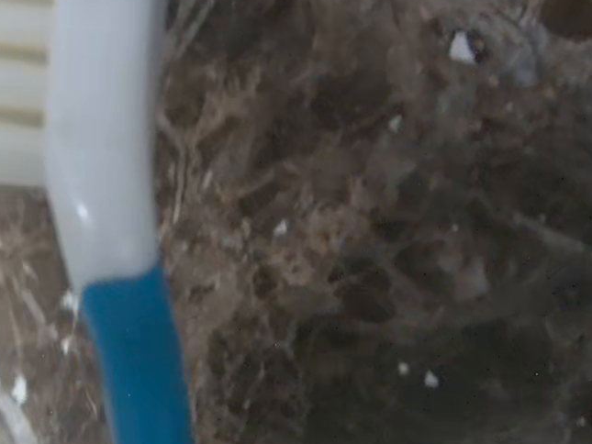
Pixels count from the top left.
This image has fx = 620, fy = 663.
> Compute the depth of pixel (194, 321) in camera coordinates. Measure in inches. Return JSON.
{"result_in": 6.0}
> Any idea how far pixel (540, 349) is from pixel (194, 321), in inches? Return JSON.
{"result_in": 3.6}
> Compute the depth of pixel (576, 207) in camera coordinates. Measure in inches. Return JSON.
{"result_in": 7.1}
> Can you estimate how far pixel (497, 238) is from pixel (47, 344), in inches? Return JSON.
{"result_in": 4.6}
